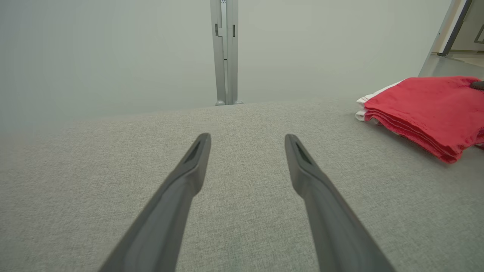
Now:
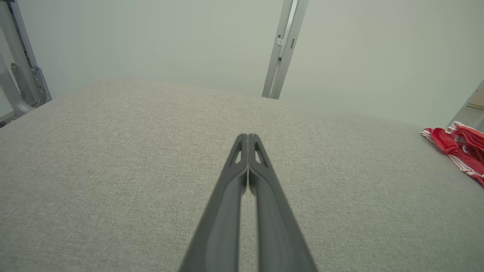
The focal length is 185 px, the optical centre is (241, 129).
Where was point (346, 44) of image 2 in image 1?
[294, 17]
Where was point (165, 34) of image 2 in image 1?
[74, 56]
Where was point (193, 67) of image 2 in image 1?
[123, 87]
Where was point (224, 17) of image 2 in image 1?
[141, 17]
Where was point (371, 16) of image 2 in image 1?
out of view
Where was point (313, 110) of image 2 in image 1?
[274, 109]
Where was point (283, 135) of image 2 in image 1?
[233, 170]
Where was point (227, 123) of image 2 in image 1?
[144, 175]
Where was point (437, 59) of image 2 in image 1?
[394, 13]
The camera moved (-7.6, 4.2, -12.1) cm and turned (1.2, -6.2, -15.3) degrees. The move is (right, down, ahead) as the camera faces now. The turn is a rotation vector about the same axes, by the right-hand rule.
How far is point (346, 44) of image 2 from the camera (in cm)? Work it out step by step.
Same point in image 1: (294, 17)
Lens distortion: small
With the camera's turn undone = (294, 17) rotated by (-1.2, 6.2, 15.3) degrees = (344, 38)
Disparity in y = 38 - 44 = -6 px, too small to triangulate
Depth ~ 71.2 cm
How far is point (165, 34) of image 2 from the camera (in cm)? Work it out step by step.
Same point in image 1: (74, 56)
Lens distortion: too large to triangulate
Depth ~ 70.4 cm
